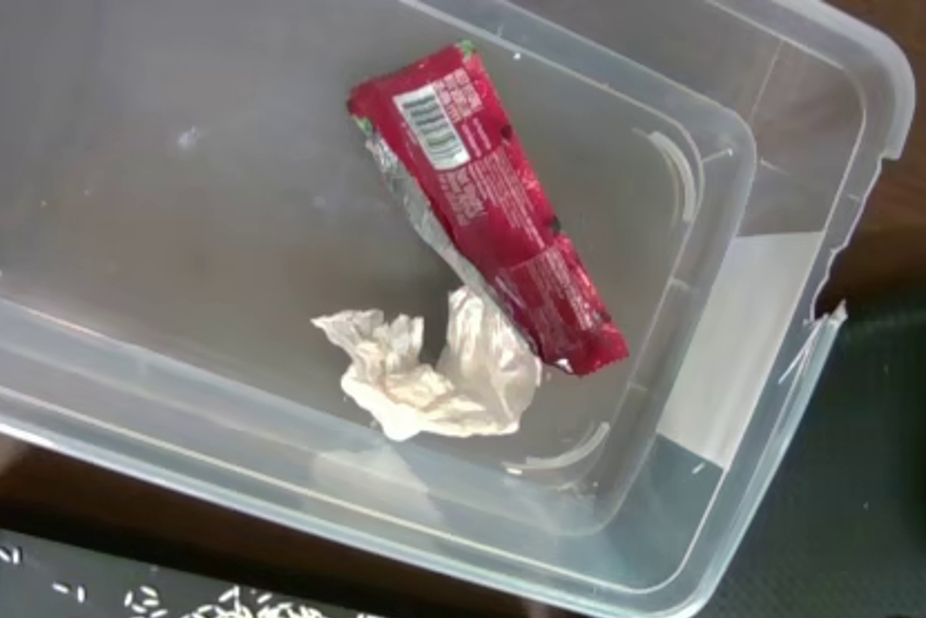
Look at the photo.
From where this photo was taken, how far away is the white tissue (cm)? Format: JSON
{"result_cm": 27.3}
From where this photo was taken, how far away is the red wrapper (cm)? Format: JSON
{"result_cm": 26.9}
What's the minimum gripper opening that fits around the red wrapper (cm)? Format: JSON
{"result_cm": 4.4}
What is the longest measurement of the red wrapper (cm)? Format: JSON
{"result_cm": 12.7}
